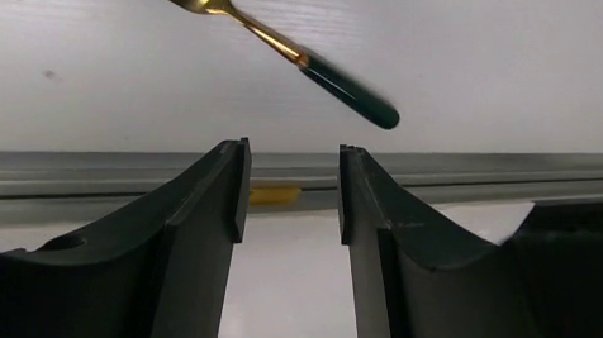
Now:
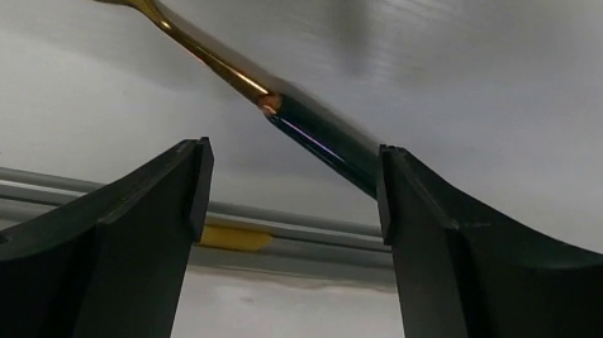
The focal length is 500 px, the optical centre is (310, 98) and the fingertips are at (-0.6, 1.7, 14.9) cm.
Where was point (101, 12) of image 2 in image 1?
[205, 19]
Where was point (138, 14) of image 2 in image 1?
[225, 16]
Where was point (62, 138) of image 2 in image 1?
[174, 117]
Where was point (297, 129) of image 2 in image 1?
[320, 76]
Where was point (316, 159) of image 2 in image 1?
[334, 97]
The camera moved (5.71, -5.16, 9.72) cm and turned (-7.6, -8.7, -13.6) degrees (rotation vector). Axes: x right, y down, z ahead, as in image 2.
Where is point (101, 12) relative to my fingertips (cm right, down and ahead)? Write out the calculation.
Same point in image 1: (205, 19)
Lens distortion: small
With the camera's turn undone = (205, 19) rotated by (7.6, 8.7, 13.6) degrees = (309, -62)
Shift in x = 309 - 101 = 208 px
Pixels from centre = 309 - 310 = -1 px
Depth = (focal length · move right - pixels from centre · move ahead) / shift = (500 · 5.71 - (-1) · 9.72) / 208 = (2855 - (-9.72)) / 208 = 2864.72 / 208 = 13.8 cm
Right of the camera = (x - centre x) · depth / focal length = (101 - 310) · 13.8 / 500 = -5.8 cm
Down from the camera = (y - centre y) · depth / focal length = (12 - 98) · 13.8 / 500 = -2.4 cm
Offset = (right, down, depth) - fingertips = (-5.8, -2.4, 13.8) - (-0.6, 1.7, 14.9) = (-5.2, -4.1, -1.1) cm
Would closing now pinch that exact spot? no
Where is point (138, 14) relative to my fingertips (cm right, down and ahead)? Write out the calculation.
Same point in image 1: (225, 16)
Lens distortion: small
With the camera's turn undone = (225, 16) rotated by (7.6, 8.7, 13.6) degrees = (330, -61)
Shift in x = 330 - 138 = 192 px
Pixels from centre = 330 - 310 = 20 px
Depth = (focal length · move right - pixels from centre · move ahead) / shift = (500 · 5.71 - 20 · 9.72) / 192 = (2855 - 194.4) / 192 = 2660.6 / 192 = 13.9 cm
Right of the camera = (x - centre x) · depth / focal length = (138 - 310) · 13.9 / 500 = -4.8 cm
Down from the camera = (y - centre y) · depth / focal length = (14 - 98) · 13.9 / 500 = -2.3 cm
Offset = (right, down, depth) - fingertips = (-4.8, -2.3, 13.9) - (-0.6, 1.7, 14.9) = (-4.2, -4.0, -1.0) cm
Would closing now pinch that exact spot? no
